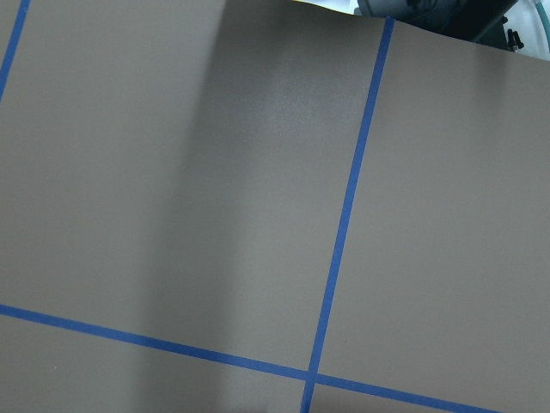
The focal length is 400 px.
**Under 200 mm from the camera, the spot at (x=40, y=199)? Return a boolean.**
false

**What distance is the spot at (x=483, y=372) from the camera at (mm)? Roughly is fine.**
about 429 mm

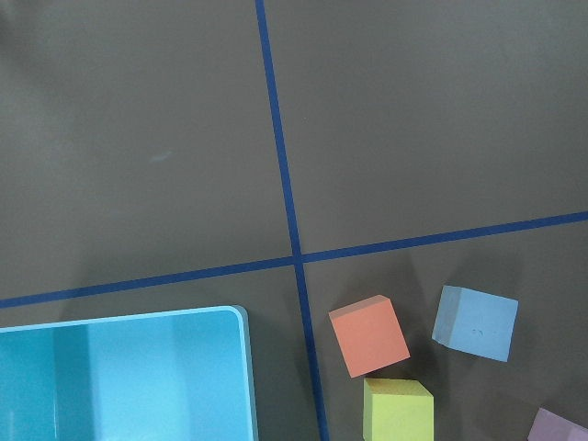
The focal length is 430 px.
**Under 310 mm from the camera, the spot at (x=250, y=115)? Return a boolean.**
false

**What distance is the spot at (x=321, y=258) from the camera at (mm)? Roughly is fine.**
about 487 mm

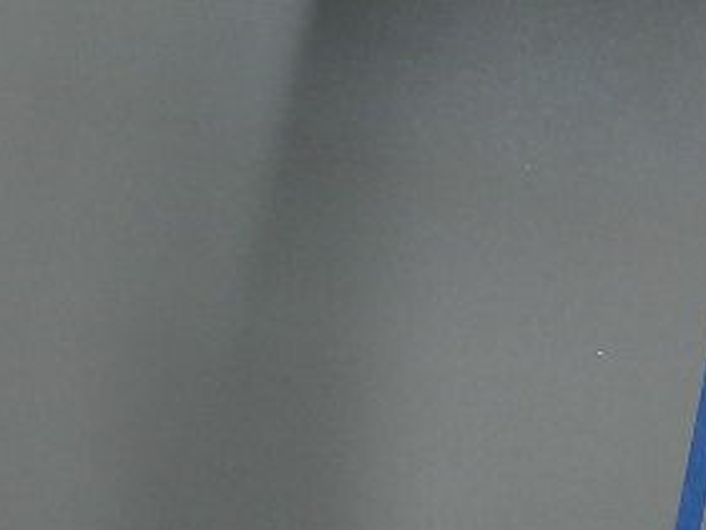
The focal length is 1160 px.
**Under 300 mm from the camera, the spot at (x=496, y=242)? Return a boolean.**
false

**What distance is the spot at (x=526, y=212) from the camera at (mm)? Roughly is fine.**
about 452 mm

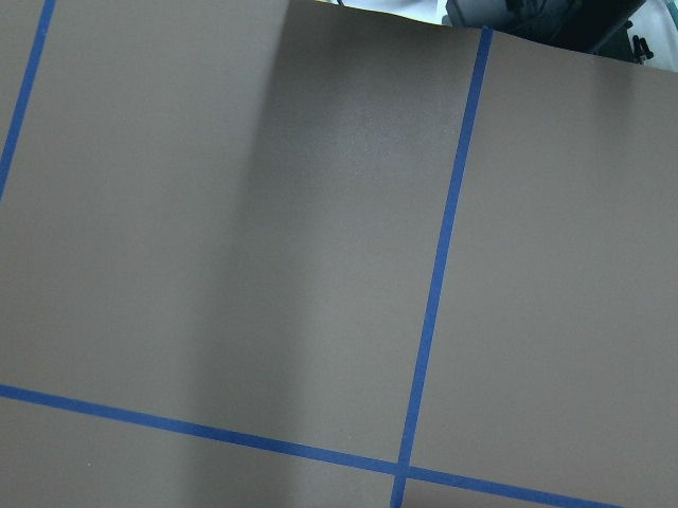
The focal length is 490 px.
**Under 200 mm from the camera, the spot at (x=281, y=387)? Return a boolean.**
false

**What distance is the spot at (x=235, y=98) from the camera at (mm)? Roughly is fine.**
about 446 mm

